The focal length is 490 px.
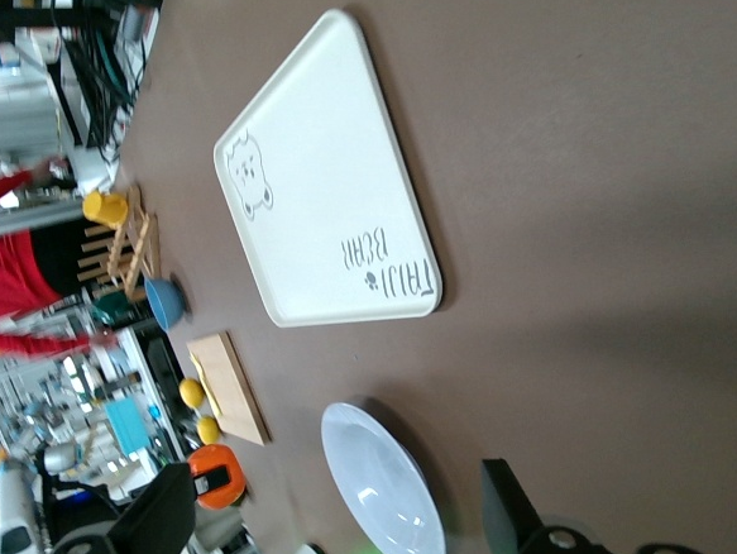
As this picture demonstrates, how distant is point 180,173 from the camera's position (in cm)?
88.8

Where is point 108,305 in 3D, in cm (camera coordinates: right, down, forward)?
(-65.8, 7.2, 123.1)

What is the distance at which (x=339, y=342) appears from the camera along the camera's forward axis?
595mm

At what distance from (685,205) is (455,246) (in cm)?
16.8

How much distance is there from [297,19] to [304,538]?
3.127ft

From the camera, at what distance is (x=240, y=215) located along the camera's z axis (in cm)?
70.0

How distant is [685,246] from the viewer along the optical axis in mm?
251

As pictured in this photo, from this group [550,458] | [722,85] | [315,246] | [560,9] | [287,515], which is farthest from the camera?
[287,515]

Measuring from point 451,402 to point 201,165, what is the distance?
562 millimetres

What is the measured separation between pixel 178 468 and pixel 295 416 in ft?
2.267

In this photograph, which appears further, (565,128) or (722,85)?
(565,128)

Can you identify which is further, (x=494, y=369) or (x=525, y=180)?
(x=494, y=369)

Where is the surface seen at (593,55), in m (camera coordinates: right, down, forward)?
(0.119, -0.118, 0.260)

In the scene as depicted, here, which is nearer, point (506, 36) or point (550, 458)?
point (506, 36)

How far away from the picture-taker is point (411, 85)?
37.1cm

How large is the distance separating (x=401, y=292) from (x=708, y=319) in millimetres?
252

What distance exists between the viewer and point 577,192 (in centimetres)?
29.1

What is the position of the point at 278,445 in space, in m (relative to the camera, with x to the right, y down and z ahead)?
(-0.172, 0.324, 0.929)

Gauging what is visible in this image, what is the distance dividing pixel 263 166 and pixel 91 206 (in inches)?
28.74

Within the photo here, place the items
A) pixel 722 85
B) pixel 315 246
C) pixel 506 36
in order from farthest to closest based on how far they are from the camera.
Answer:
pixel 315 246, pixel 506 36, pixel 722 85

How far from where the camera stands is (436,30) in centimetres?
33.6

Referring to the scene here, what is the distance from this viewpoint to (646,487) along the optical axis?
313mm

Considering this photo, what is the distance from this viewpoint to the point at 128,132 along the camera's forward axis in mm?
1088
